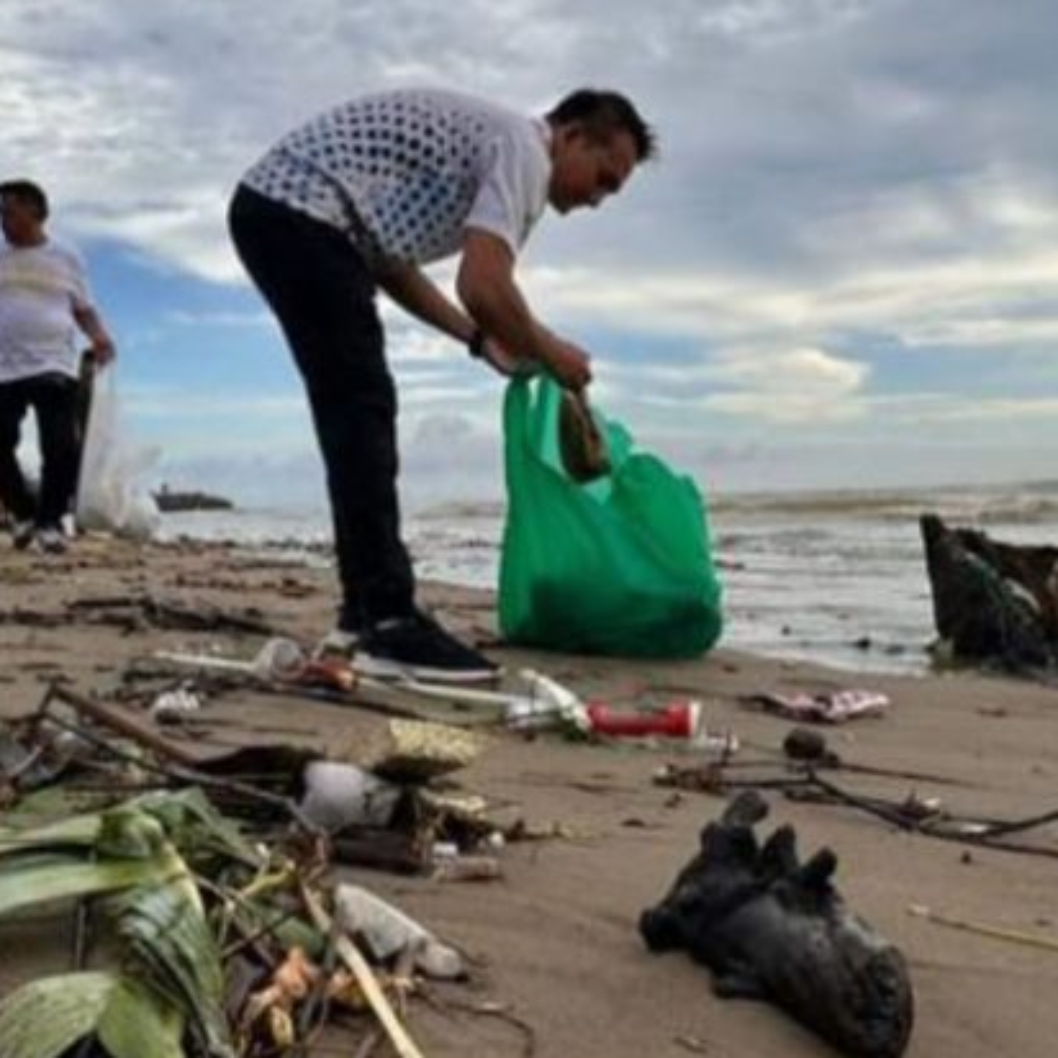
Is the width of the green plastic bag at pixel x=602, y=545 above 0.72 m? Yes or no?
no

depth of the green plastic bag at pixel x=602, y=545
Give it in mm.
3348 mm

